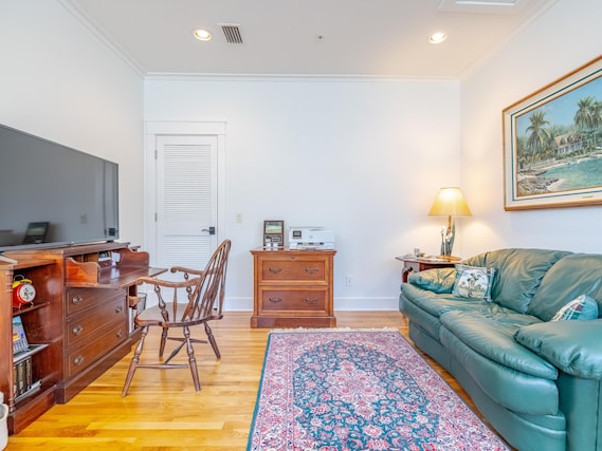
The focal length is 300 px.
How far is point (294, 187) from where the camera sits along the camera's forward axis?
352 centimetres

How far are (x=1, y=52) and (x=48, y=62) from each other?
1.23ft

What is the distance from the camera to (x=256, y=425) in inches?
60.7

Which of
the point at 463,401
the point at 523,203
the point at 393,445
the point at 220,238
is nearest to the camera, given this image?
the point at 393,445

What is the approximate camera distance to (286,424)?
5.04 ft

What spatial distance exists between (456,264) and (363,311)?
1284 mm

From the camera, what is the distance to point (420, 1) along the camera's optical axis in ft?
7.44

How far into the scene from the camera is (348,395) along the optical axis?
1.77 m

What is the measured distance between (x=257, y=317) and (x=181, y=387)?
3.59ft

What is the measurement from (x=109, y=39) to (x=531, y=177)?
12.7 ft

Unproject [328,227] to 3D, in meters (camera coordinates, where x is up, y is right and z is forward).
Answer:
(-0.03, 0.33, 3.53)

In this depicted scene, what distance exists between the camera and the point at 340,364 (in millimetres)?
2132

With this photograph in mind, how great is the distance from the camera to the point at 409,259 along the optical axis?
120 inches

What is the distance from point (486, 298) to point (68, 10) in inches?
152

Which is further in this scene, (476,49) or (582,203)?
(476,49)

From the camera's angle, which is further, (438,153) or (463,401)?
(438,153)

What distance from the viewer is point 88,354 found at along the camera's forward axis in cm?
200

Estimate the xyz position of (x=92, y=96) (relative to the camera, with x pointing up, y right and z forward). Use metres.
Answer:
(1.13, -1.82, 2.68)

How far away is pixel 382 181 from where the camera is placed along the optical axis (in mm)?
3522

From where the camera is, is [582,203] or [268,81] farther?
[268,81]

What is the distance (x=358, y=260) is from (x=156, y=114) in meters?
2.89

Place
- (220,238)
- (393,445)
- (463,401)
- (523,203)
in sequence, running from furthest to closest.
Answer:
(220,238), (523,203), (463,401), (393,445)

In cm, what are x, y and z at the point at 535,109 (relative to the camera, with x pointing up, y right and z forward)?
(92, 186, 233)
